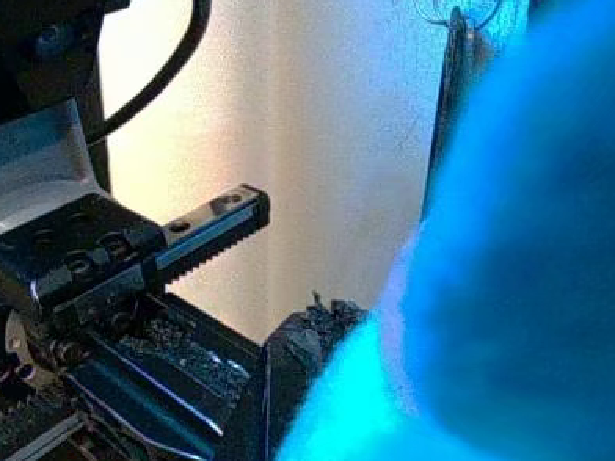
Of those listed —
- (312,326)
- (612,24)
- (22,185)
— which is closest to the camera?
(612,24)

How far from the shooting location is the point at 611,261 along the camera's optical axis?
0.049 meters

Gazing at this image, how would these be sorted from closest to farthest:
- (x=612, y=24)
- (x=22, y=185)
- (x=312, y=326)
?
1. (x=612, y=24)
2. (x=312, y=326)
3. (x=22, y=185)

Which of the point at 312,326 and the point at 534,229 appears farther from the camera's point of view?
the point at 312,326

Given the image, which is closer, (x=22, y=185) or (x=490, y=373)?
(x=490, y=373)

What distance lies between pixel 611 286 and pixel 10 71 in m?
0.113

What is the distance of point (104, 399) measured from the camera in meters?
0.123

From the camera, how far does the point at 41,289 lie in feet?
0.403

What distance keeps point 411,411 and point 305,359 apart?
0.124 ft

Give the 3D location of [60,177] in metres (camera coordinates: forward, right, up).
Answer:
(0.158, -0.063, 0.014)

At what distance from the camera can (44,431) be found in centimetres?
14.1

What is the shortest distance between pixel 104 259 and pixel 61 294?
1.2 centimetres

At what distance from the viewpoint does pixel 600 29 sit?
4.5 centimetres

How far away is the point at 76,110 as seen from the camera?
155mm

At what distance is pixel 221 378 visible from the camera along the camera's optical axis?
0.400 ft

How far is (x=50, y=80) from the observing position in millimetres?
130

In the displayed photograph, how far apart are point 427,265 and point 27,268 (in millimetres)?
101

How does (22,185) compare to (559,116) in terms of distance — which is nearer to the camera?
(559,116)

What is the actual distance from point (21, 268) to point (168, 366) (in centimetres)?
3.7

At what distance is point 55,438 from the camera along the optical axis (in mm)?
142

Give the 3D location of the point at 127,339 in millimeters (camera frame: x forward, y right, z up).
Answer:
(131, -38, -23)

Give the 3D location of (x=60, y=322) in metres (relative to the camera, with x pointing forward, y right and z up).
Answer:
(0.125, -0.050, -0.019)
